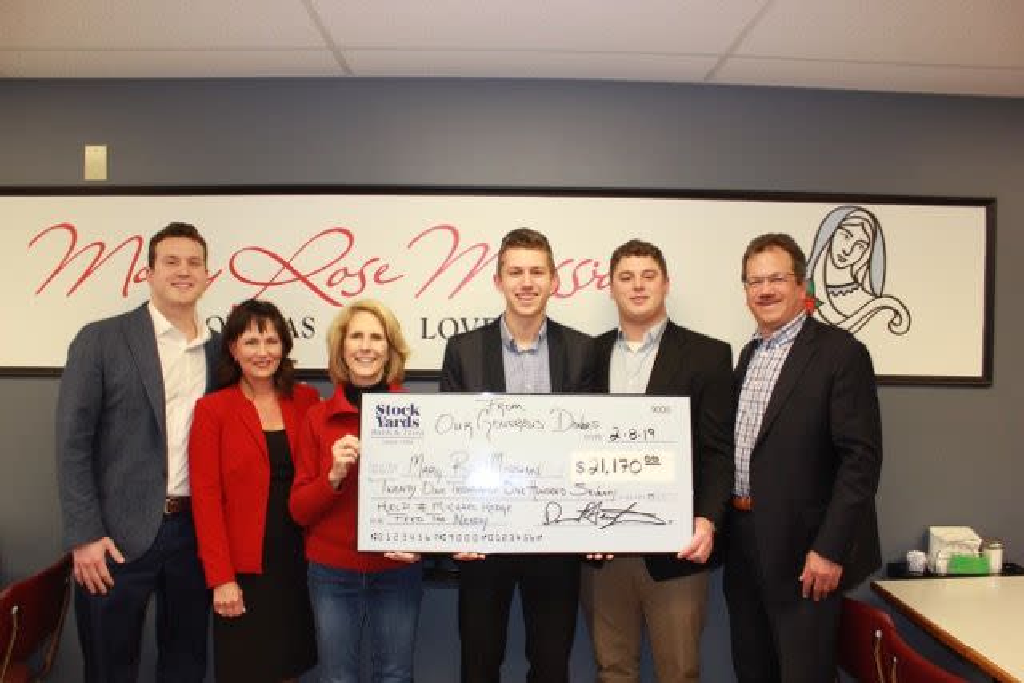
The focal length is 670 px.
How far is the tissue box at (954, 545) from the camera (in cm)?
277.0
